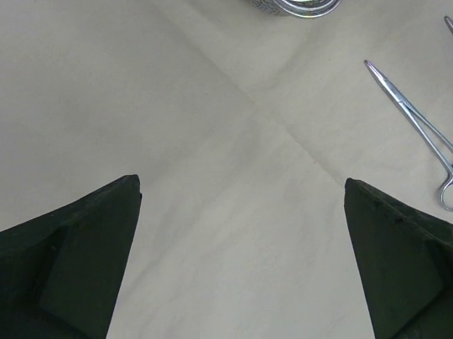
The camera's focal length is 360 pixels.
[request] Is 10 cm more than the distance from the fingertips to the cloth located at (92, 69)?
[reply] no
